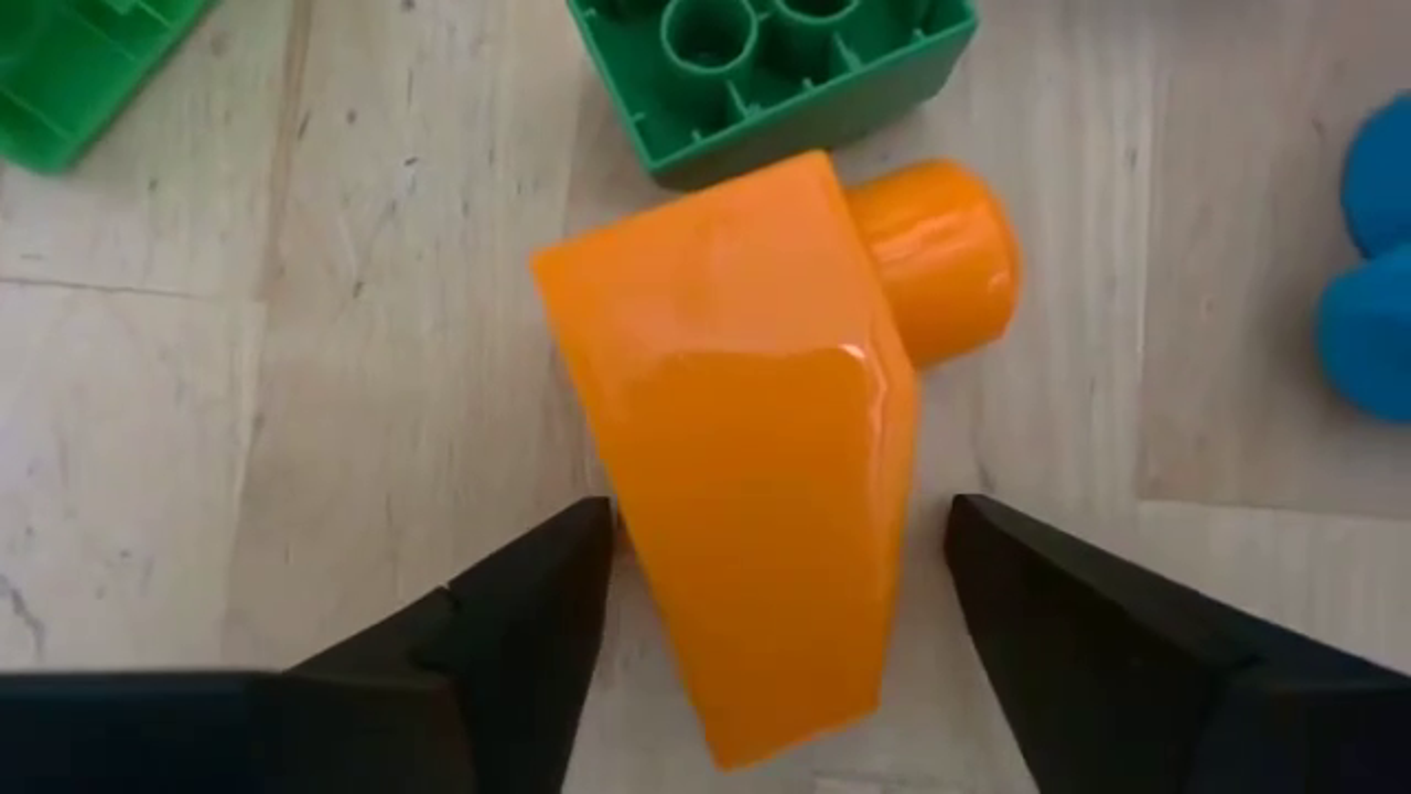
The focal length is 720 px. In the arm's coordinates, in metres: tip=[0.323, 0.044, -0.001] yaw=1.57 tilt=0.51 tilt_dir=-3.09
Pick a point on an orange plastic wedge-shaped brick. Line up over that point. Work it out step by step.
Orange plastic wedge-shaped brick: pixel (761, 431)
Where the gripper would land: (778, 522)
Offset right in the picture ~ -0.004 m
Offset up in the picture ~ 0.011 m
Picture right, in the arm's axes = (cos(yaw), sin(yaw)) = (cos(1.57), sin(1.57)) = (0.001, 1.000)
Picture up, in the arm's axes = (-sin(yaw), cos(yaw)) = (-1.000, 0.001)
Move = offset right * picture right + offset up * picture up = -0.004 * (0.001, 1.000) + 0.011 * (-1.000, 0.001) = (-0.011, -0.004) m
Goal = tip + move = (0.323, 0.044) + (-0.011, -0.004) = (0.312, 0.040) m
Length of the move = sqrt((-0.011)**2 + (-0.004)**2) = 0.012 m
Lined up before the move (within 0.02 m)? 0.012 < 0.02, so yes
